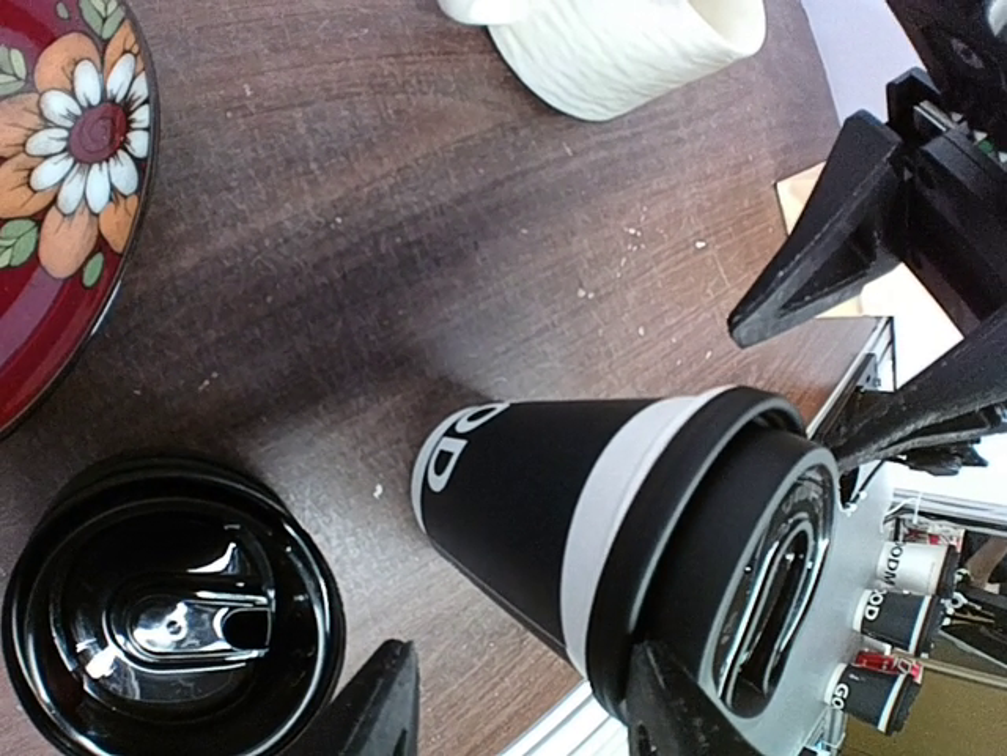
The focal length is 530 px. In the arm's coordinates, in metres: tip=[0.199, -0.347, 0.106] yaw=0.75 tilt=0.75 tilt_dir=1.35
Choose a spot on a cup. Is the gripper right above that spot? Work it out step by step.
Cup: pixel (595, 59)
Spot straight below the gripper: (348, 539)
Error right in the picture ≈ 0.074 m
Error up in the picture ≈ 0.179 m
Picture right, in the arm's axes = (cos(yaw), sin(yaw)) = (cos(0.75), sin(0.75)) = (0.732, 0.682)
Picture up, in the arm's axes = (-sin(yaw), cos(yaw)) = (-0.682, 0.732)
Move = error right × picture right + error up × picture up = 0.074 × (0.732, 0.682) + 0.179 × (-0.682, 0.732) = (-0.068, 0.181) m
New position = tip + move = (0.199, -0.347) + (-0.068, 0.181) = (0.131, -0.166) m
Distance to move = √((-0.068)² + 0.181²) = 0.193 m
Lined up (within 0.02 m)? 0.193 ≥ 0.02, so no
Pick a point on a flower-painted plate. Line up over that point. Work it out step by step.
Flower-painted plate: pixel (92, 203)
Spot straight below the gripper: (348, 539)
Error right in the picture ≈ -0.085 m
Error up in the picture ≈ 0.104 m
Picture right, in the arm's axes = (cos(yaw), sin(yaw)) = (cos(0.75), sin(0.75)) = (0.732, 0.682)
Picture up, in the arm's axes = (-sin(yaw), cos(yaw)) = (-0.682, 0.732)
Move = error right × picture right + error up × picture up = -0.085 × (0.732, 0.682) + 0.104 × (-0.682, 0.732) = (-0.133, 0.018) m
New position = tip + move = (0.199, -0.347) + (-0.133, 0.018) = (0.066, -0.329) m
Distance to move = √((-0.133)² + 0.018²) = 0.134 m
Lined up already (within 0.02 m)? 0.134 ≥ 0.02, so no
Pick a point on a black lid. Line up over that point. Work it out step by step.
Black lid: pixel (173, 610)
Spot straight below the gripper: (348, 539)
Error right in the picture ≈ -0.063 m
Error up in the picture ≈ -0.004 m
Picture right, in the arm's axes = (cos(yaw), sin(yaw)) = (cos(0.75), sin(0.75)) = (0.732, 0.682)
Picture up, in the arm's axes = (-sin(yaw), cos(yaw)) = (-0.682, 0.732)
Move = error right × picture right + error up × picture up = -0.063 × (0.732, 0.682) + (-0.004) × (-0.682, 0.732) = (-0.043, -0.046) m
New position = tip + move = (0.199, -0.347) + (-0.043, -0.046) = (0.156, -0.393) m
Distance to move = √((-0.043)² + (-0.046)²) = 0.063 m
Lined up already (within 0.02 m)? 0.063 ≥ 0.02, so no
